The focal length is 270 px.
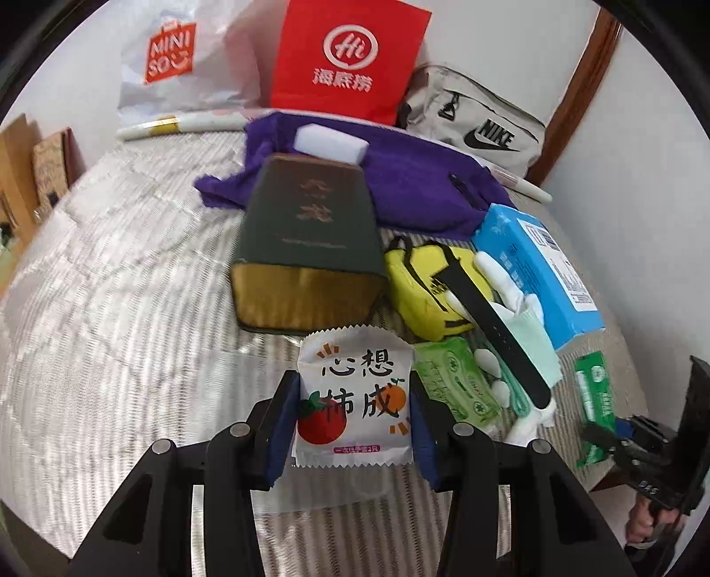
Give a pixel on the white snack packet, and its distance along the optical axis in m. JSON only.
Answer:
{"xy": [355, 400], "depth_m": 0.101}

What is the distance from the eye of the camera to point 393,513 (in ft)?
0.393

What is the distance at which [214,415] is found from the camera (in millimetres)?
129

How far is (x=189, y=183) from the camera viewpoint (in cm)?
23.4

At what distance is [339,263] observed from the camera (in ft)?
0.411

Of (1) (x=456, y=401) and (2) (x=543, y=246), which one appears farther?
(2) (x=543, y=246)

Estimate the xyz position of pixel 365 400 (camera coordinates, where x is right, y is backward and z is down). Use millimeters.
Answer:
(6, -100, 36)

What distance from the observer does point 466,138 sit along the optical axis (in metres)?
0.408

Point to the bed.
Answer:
[111,289]

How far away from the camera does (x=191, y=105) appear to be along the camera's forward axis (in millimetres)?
272

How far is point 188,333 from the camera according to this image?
0.150 m

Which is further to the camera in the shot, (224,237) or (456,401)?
(224,237)

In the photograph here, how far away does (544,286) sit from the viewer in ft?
0.624

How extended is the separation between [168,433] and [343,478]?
0.100 metres

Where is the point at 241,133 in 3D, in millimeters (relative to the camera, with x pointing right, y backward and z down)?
(-162, -322, -258)

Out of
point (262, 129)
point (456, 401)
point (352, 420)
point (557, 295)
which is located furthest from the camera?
point (262, 129)

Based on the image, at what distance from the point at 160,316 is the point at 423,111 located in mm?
519

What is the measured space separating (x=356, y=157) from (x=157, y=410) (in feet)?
1.022

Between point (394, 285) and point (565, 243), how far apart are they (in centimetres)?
48.6
